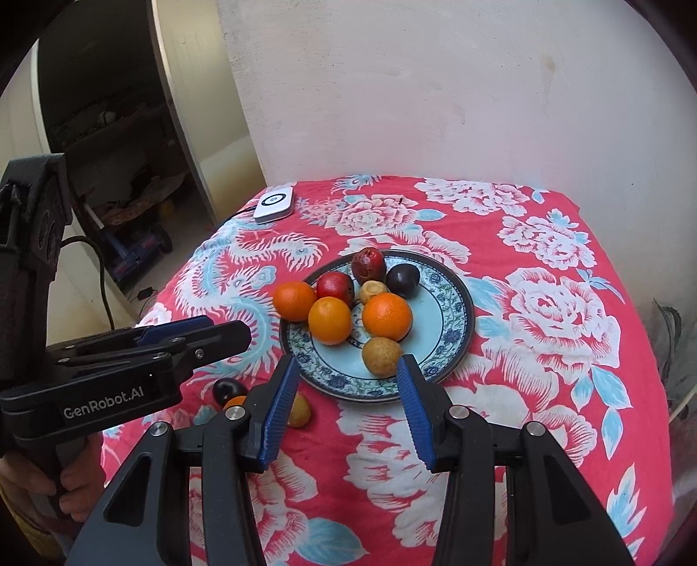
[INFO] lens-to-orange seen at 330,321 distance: 17.8 centimeters
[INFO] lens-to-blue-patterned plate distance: 18.2 centimeters
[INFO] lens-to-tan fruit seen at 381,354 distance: 15.6 centimeters
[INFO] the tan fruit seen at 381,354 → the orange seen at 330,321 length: 4.2 centimeters
